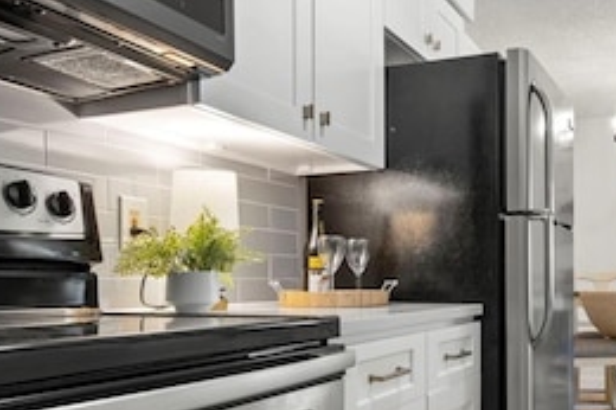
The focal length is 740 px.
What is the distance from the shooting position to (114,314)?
5.24 feet

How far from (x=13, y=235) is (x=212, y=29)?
1.70ft

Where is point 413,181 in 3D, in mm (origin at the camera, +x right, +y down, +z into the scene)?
(340, -73, 2343)

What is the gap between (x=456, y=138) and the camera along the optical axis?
2.28 metres

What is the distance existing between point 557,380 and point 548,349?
6.9 inches

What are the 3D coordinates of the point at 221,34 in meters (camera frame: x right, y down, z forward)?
(-0.15, -0.33, 1.54)

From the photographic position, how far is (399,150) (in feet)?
7.84

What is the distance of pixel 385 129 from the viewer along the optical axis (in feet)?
7.88

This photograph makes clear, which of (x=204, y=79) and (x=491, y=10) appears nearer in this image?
(x=204, y=79)

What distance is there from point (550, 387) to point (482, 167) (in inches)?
30.8

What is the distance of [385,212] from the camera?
2.39 meters

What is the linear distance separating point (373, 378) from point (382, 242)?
853 mm

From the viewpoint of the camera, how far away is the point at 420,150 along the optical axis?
235 centimetres

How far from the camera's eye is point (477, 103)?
2.26 m

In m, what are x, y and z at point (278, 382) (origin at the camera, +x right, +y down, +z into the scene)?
(-0.04, 0.28, 1.16)

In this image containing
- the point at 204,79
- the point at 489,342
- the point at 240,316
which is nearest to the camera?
the point at 240,316

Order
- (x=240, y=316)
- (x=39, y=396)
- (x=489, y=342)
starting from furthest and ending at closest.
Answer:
(x=489, y=342) > (x=240, y=316) > (x=39, y=396)

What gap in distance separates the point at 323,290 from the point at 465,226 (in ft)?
1.55

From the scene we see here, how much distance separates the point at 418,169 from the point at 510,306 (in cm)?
53

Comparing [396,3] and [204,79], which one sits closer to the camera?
[204,79]

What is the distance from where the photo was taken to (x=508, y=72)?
7.27ft

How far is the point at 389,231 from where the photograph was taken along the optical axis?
236 centimetres
